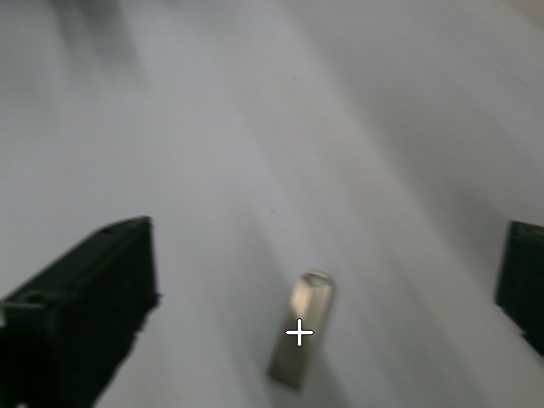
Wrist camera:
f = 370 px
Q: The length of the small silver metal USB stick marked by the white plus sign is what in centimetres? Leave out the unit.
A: 4
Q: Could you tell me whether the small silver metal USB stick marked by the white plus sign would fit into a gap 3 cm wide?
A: yes
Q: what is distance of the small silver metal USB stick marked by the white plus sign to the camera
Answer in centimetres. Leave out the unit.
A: 13
